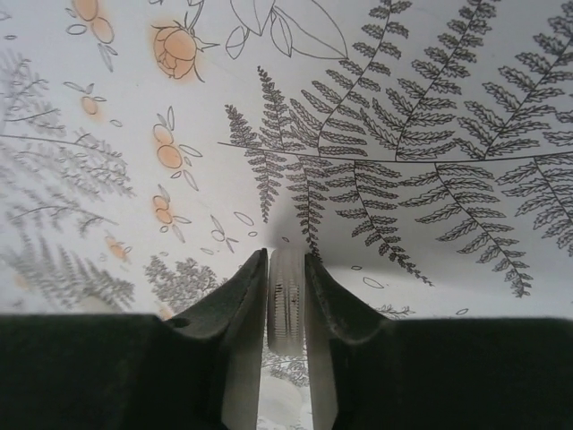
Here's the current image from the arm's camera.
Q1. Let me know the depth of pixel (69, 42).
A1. about 13.8 cm

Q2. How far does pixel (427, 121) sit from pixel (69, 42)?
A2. about 13.8 cm

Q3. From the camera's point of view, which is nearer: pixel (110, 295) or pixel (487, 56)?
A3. pixel (487, 56)

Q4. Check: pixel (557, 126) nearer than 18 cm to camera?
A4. yes

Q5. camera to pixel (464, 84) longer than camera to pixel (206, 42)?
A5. no

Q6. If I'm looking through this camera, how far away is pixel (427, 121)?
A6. about 10.0 cm

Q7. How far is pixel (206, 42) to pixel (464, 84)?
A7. about 7.9 cm

